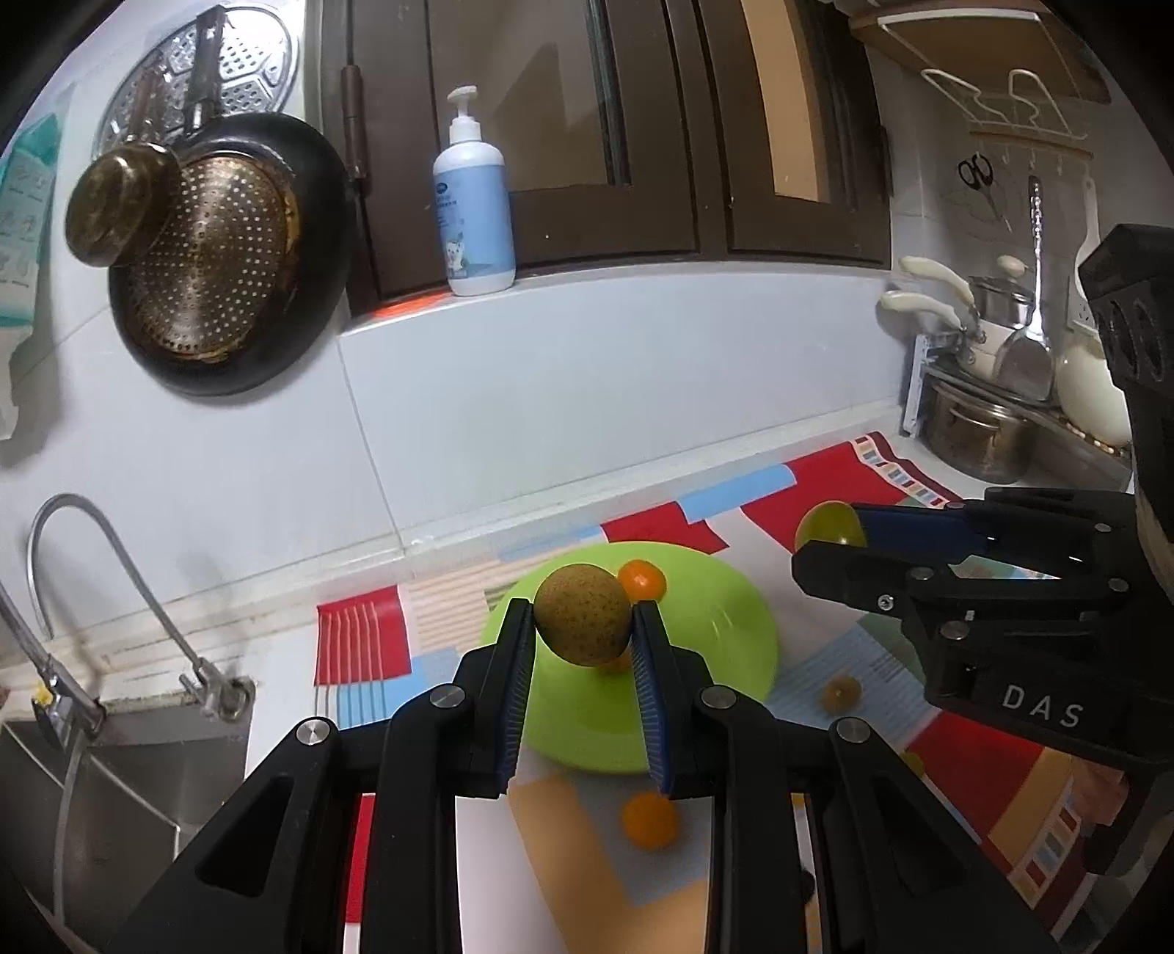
Comparing the speckled brown fruit near (582, 615) with the yellow-green fruit near (828, 523), the nearer to the camera is the speckled brown fruit.
